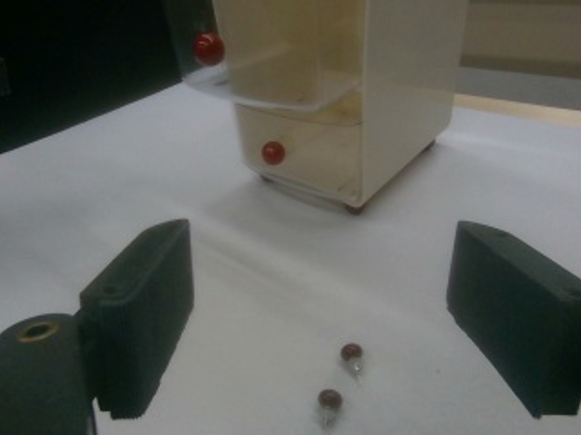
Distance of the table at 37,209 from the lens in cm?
36.7 centimetres.

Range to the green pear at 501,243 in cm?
Not visible.

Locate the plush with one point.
No plush in this image.

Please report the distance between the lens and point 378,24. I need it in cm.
22.7 centimetres.

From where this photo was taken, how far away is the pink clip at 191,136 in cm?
Not in view.

